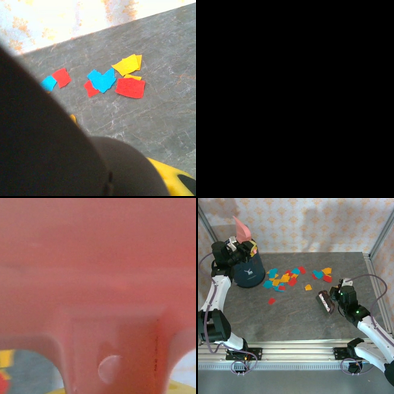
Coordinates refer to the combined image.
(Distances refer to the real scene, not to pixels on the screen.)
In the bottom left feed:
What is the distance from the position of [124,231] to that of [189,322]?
0.036 meters

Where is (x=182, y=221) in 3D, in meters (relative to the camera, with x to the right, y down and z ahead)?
(0.027, -0.023, 0.074)

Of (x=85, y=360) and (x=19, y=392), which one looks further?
(x=19, y=392)

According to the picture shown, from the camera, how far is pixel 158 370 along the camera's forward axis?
6.3 cm

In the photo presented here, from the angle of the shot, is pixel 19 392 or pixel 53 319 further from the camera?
pixel 19 392

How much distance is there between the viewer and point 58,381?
2.943ft

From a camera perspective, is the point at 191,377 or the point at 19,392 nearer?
the point at 19,392

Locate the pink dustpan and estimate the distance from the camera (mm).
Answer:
(116, 227), 76 mm

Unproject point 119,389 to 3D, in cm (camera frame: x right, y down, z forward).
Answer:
(0.6, 2.7, 6.7)

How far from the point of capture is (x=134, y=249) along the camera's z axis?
0.252ft

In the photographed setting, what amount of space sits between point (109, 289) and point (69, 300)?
0.042 feet

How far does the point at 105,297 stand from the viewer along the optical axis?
0.068m

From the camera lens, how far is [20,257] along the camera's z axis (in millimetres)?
81

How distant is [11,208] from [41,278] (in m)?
0.023

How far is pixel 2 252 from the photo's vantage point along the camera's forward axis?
0.080m

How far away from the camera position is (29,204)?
7.5 cm

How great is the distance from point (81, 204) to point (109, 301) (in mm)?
32

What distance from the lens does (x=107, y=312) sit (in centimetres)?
6.2
